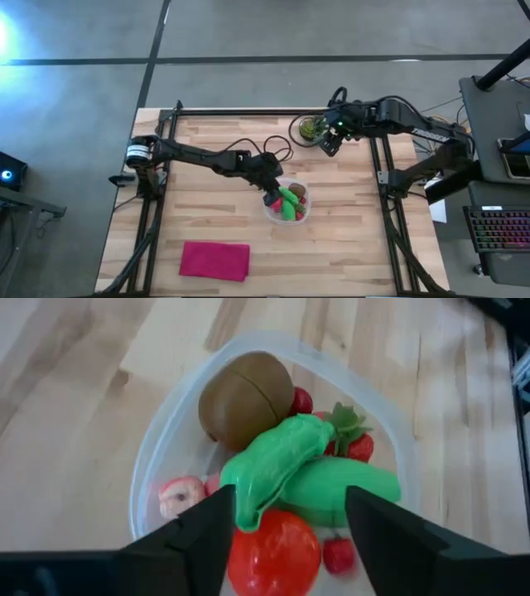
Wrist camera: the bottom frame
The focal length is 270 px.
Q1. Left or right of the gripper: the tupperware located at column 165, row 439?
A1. Left

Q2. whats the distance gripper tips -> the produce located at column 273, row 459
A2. Approximately 2.6 centimeters

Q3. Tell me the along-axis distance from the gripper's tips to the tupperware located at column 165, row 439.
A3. Approximately 6.8 centimeters

